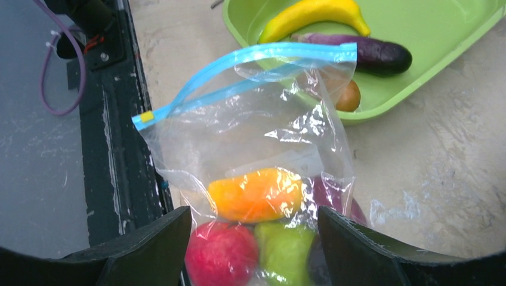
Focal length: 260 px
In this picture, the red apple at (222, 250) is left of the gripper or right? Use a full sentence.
Compared with the jaws, the red apple at (222, 250) is off to the left.
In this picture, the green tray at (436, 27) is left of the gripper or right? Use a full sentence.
Compared with the jaws, the green tray at (436, 27) is off to the right.
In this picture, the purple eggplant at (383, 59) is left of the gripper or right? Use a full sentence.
Compared with the jaws, the purple eggplant at (383, 59) is off to the right.
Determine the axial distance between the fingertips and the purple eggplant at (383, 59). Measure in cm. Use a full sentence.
The approach depth from the fingertips to the purple eggplant at (383, 59) is about 23.6 cm.
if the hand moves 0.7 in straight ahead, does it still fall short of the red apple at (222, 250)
Yes
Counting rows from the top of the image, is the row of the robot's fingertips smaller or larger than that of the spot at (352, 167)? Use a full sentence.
The row number is larger for the robot's fingertips.
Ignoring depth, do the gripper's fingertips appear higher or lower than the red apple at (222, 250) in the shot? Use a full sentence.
The gripper's fingertips are higher in the shot.
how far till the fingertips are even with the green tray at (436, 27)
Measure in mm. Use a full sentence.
In the pointing direction, the distance still to close between the jaws and the green tray at (436, 27) is 302 mm.
